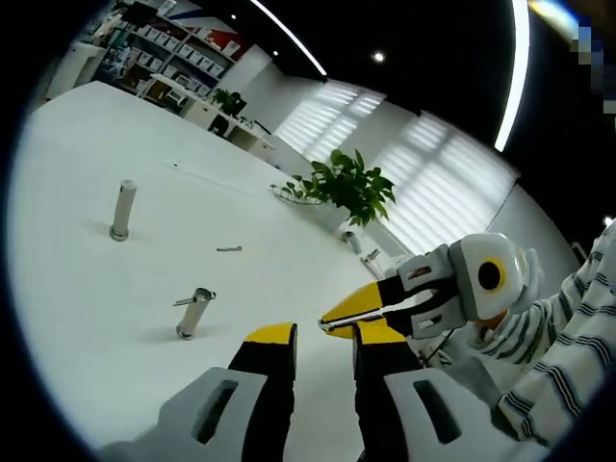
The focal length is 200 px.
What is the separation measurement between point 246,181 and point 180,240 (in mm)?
452

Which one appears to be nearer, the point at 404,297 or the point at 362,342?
the point at 362,342

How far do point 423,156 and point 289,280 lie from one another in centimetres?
266.3

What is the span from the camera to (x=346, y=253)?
80.4cm

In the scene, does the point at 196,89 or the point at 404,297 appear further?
the point at 196,89

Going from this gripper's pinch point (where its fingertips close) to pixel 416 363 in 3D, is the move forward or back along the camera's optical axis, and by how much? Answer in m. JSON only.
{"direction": "back", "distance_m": 0.053}

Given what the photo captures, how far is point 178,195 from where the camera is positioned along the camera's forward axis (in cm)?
28.7

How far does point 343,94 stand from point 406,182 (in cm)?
229.9

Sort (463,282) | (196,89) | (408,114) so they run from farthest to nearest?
(196,89) > (408,114) > (463,282)

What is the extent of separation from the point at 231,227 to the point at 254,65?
213.80 inches

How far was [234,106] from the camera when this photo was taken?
2.68 m

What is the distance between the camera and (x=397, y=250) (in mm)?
2298

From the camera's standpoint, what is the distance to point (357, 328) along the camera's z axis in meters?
0.10

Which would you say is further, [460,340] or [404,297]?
[460,340]

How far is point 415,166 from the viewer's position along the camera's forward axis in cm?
236.2

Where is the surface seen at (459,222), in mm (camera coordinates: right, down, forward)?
(1618, -153, 2012)

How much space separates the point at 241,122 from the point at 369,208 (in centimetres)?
324.2

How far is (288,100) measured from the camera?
3939 millimetres

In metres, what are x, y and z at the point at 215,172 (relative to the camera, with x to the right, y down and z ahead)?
(-0.293, -0.173, 0.487)

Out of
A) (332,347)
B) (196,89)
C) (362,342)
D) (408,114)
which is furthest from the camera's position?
(196,89)

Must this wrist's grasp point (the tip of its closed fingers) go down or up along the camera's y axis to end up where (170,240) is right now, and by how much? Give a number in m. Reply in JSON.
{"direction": "up", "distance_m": 0.053}

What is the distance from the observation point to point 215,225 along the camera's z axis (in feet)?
1.03

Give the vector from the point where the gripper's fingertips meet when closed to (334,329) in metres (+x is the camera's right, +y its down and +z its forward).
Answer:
(0.005, 0.009, 0.021)

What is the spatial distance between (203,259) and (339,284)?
0.34 m

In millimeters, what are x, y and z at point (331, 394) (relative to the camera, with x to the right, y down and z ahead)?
(12, 193, 194)

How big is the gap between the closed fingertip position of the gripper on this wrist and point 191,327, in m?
0.12

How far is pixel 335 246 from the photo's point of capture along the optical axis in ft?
2.51
